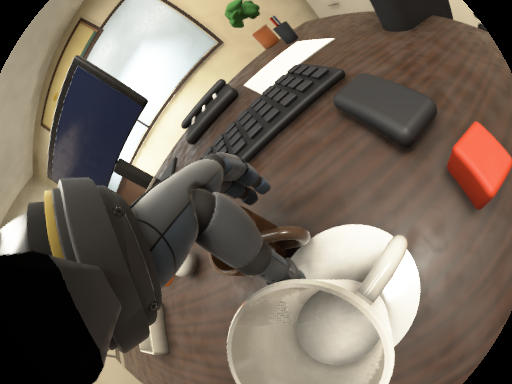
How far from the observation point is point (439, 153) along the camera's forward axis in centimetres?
9.2

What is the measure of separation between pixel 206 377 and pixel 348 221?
305 mm

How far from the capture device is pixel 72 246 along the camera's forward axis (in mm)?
21

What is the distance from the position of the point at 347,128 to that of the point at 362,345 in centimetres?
23.1

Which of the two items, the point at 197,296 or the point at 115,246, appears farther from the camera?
the point at 197,296

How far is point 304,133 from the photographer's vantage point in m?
0.232

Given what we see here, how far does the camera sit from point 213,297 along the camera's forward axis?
0.691 feet

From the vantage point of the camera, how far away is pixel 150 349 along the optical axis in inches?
9.53

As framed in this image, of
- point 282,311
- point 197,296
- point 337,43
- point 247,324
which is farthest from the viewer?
point 337,43

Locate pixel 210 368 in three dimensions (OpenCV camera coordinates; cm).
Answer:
(-6.7, 26.1, 14.7)

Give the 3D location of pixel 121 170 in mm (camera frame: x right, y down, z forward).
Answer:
(-532, -85, 522)

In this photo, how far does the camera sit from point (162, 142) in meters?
1.796

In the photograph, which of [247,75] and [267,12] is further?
[267,12]

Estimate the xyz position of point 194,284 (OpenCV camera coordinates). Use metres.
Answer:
(-0.106, 0.160, 0.251)

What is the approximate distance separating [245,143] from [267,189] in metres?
0.134

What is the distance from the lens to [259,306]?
85 millimetres

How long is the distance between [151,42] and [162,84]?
0.513 m

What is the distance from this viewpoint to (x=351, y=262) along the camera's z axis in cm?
11.9

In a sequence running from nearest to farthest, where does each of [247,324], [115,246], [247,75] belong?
1. [115,246]
2. [247,324]
3. [247,75]

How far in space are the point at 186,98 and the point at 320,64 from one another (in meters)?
1.725

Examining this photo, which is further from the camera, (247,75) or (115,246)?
(247,75)

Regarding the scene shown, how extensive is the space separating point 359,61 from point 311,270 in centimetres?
35.6

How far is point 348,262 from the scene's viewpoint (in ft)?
0.397
